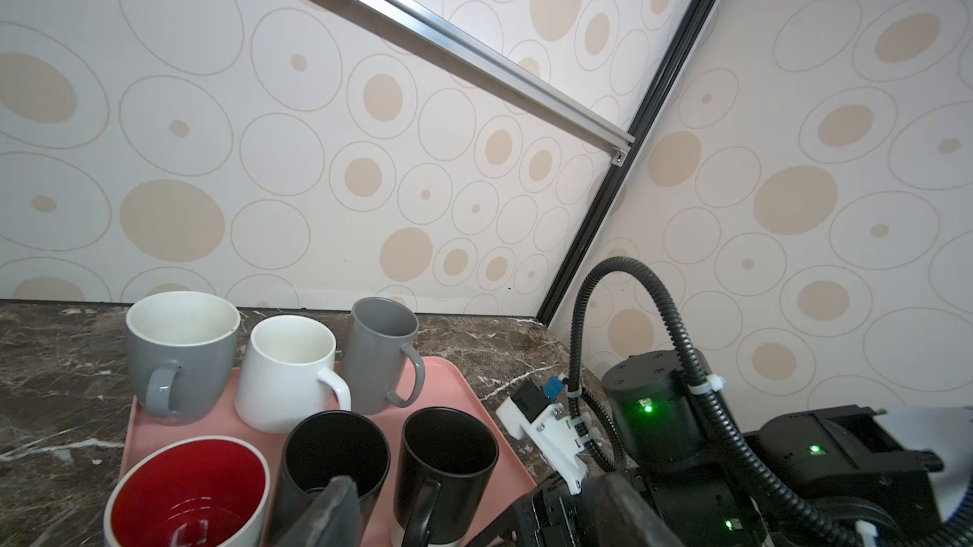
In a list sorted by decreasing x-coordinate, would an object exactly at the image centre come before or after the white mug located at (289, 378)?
Before
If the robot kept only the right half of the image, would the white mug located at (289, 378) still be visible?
No
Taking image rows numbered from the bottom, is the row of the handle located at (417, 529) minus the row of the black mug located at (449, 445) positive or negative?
Negative
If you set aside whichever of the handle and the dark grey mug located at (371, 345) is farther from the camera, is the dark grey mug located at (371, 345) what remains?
No
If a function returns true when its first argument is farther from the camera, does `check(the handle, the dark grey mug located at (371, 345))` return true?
No
